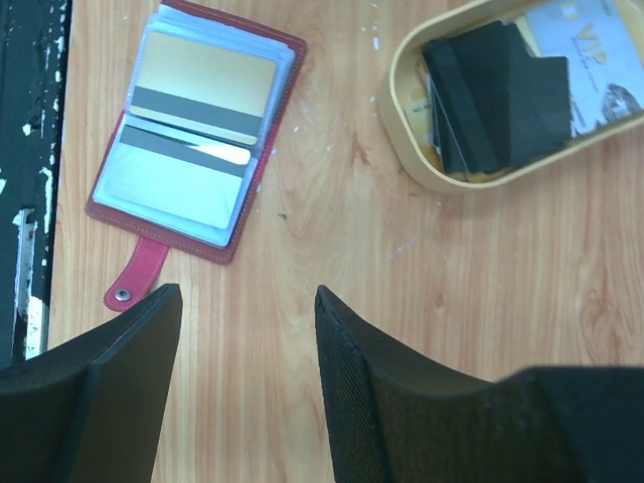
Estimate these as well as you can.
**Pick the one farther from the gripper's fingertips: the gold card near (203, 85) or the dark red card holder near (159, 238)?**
the gold card

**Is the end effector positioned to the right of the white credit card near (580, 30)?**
no

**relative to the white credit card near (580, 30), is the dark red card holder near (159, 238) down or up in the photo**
down

